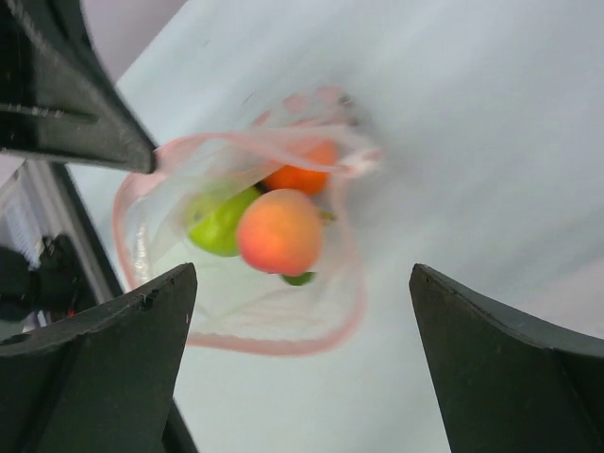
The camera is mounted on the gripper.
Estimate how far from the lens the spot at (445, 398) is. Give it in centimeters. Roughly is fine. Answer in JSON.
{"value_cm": 11}
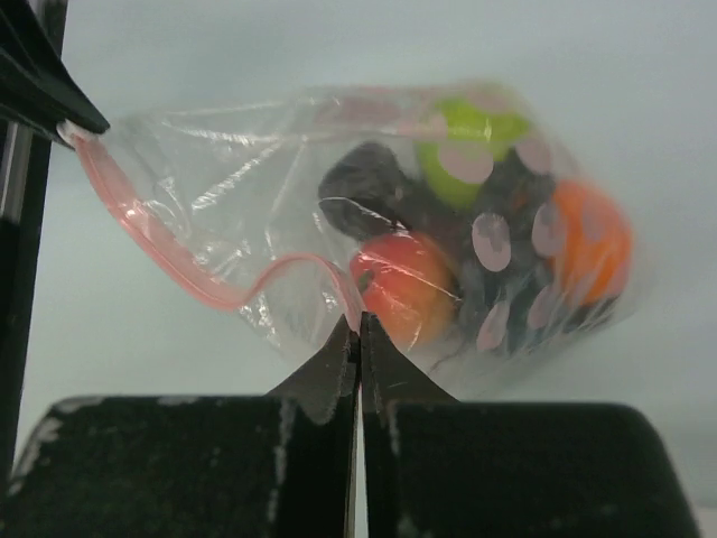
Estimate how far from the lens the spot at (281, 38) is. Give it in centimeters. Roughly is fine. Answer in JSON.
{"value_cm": 44}
